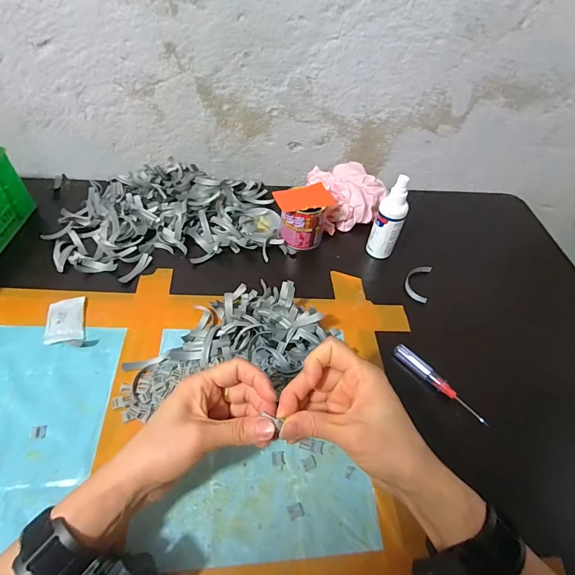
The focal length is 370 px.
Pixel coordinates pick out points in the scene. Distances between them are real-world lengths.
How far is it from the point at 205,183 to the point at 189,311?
8.88 inches

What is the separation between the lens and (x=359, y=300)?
1.635 ft

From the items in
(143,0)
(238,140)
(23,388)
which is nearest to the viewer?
(23,388)

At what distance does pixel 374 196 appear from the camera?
1.901 feet

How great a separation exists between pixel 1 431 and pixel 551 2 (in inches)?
32.06

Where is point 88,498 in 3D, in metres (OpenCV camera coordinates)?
(-0.141, 0.149, 0.259)

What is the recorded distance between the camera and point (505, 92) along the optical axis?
1.843 ft

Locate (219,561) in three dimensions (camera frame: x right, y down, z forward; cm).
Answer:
(-5.7, 22.9, 30.6)

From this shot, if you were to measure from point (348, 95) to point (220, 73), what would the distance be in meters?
0.19

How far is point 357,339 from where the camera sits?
1.508 feet

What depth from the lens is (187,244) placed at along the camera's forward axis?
537 mm

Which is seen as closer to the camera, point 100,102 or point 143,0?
point 143,0

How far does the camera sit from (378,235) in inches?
20.88

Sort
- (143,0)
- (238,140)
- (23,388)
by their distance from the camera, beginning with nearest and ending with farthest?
1. (23,388)
2. (143,0)
3. (238,140)

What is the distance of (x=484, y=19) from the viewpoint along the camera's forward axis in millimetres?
491

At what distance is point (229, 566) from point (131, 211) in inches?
18.41

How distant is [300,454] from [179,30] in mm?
540

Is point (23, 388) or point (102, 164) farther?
point (102, 164)

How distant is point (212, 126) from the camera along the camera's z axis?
1.908 feet

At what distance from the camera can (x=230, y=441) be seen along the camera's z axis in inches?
11.01

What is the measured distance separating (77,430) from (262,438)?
20.5 cm

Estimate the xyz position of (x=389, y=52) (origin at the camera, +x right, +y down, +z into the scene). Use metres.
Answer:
(0.143, -0.330, 0.514)

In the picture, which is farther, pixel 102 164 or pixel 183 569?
pixel 102 164
